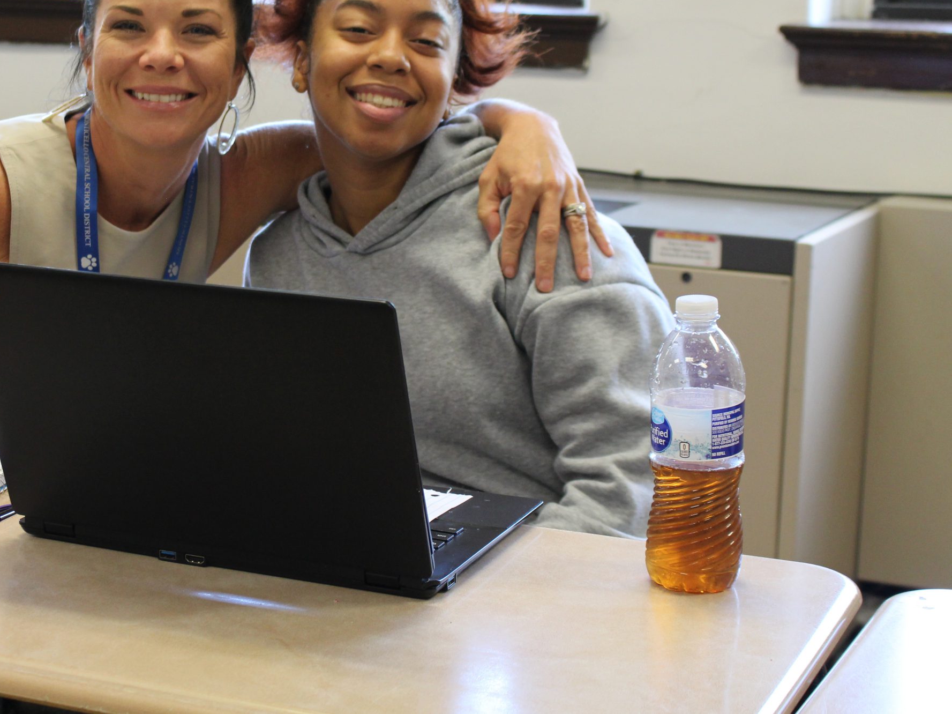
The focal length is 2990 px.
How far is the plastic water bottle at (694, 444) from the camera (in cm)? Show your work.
Endpoints: (700, 295), (693, 593)
Actual span ≈ 20.7 cm
Span in pixels = √((700 − 693)² + (593 − 295)²) = 298 px
Depth = focal length × actual span / span in pixels = 2990 × 20.7 / 298 = 207.7 cm
